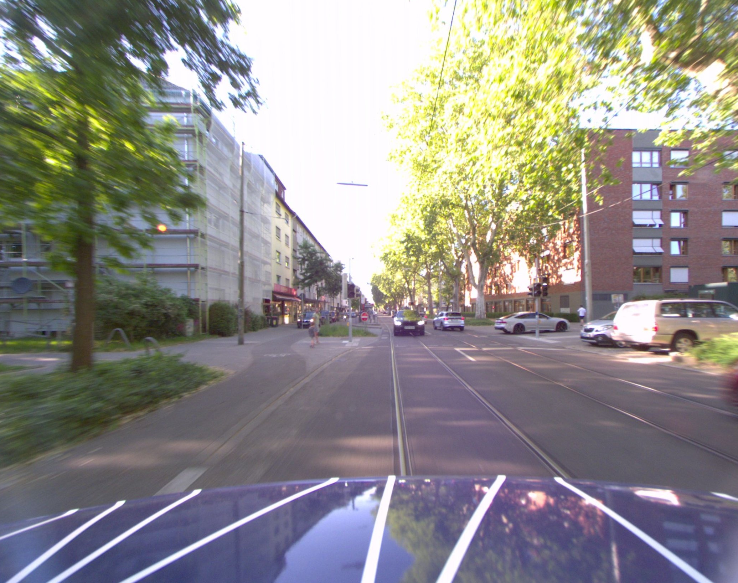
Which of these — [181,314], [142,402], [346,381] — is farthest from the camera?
[181,314]

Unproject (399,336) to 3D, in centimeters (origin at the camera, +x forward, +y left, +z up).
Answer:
(2001, -194, -286)

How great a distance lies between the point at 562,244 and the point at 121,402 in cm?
4166

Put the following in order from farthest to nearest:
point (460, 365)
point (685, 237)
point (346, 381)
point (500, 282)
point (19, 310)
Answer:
1. point (500, 282)
2. point (685, 237)
3. point (19, 310)
4. point (460, 365)
5. point (346, 381)

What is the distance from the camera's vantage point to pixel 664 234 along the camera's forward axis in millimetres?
33053

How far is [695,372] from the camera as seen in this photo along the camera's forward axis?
24.9ft

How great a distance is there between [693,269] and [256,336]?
145 feet

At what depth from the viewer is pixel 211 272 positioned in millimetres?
20887

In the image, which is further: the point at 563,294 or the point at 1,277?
the point at 563,294

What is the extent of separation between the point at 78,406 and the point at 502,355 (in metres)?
10.9

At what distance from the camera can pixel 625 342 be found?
1082 cm

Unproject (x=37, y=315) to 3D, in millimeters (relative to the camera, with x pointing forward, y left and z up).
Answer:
(19385, 18305, -1400)

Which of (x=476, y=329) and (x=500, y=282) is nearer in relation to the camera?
(x=476, y=329)

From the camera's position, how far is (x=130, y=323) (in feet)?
47.9

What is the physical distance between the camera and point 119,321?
46.5 feet

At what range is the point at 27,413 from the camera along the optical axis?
487 cm

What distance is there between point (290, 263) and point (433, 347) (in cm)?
3323

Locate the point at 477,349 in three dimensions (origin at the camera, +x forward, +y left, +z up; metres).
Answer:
(13.07, -4.54, -2.41)

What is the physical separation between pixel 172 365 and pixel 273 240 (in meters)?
30.1

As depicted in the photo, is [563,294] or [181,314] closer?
[181,314]

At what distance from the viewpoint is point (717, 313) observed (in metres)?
9.67

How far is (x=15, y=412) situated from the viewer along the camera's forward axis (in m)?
4.66

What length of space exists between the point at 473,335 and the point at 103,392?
57.8ft
